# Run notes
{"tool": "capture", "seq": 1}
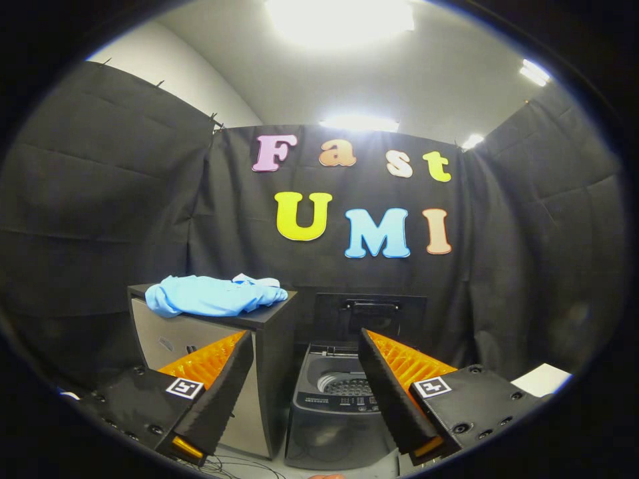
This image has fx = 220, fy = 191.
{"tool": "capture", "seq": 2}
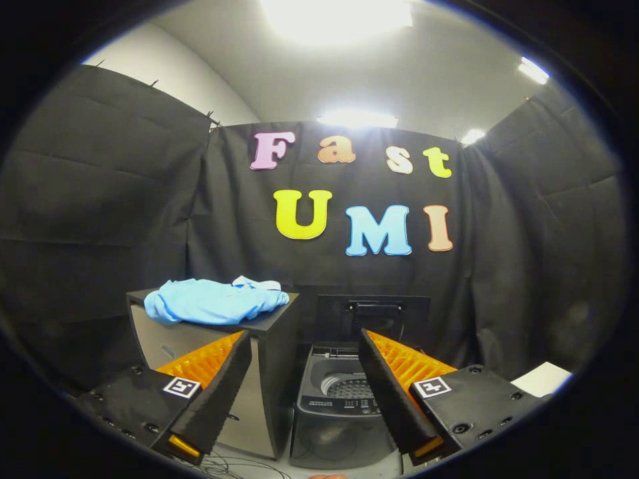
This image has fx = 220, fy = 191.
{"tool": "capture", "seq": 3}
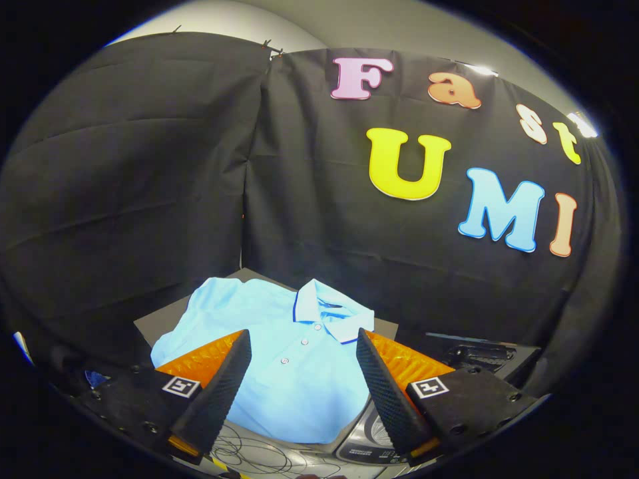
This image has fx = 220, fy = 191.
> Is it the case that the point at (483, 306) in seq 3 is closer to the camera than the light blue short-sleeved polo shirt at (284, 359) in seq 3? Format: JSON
{"estimate": false}
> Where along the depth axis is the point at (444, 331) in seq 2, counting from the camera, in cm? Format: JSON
{"estimate_cm": 107.1}
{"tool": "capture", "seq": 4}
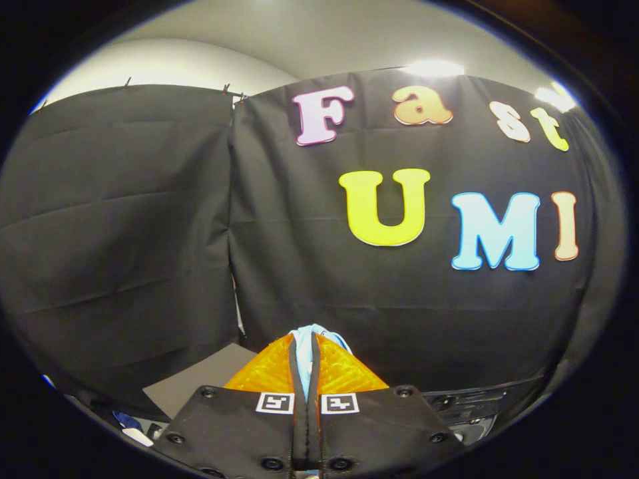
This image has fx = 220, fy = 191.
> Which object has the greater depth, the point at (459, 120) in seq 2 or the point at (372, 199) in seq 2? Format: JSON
{"estimate": "point at (459, 120) in seq 2"}
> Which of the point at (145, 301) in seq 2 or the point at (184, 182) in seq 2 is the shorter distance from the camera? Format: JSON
{"estimate": "point at (145, 301) in seq 2"}
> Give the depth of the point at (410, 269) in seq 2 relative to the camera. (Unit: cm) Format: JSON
{"estimate_cm": 113.7}
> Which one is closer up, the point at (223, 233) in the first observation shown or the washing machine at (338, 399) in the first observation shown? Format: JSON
{"estimate": "washing machine at (338, 399) in the first observation shown"}
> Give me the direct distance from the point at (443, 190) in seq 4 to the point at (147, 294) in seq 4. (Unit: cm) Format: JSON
{"estimate_cm": 120.7}
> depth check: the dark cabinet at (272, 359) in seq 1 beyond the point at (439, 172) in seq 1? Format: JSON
{"estimate": false}
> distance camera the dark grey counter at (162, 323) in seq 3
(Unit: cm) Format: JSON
{"estimate_cm": 27.2}
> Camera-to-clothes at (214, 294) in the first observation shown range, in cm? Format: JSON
{"estimate_cm": 38.9}
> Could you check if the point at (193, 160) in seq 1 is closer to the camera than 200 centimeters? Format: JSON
{"estimate": true}
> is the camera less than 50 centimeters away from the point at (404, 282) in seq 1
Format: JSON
{"estimate": false}
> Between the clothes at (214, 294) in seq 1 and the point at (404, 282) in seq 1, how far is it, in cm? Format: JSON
{"estimate_cm": 102.7}
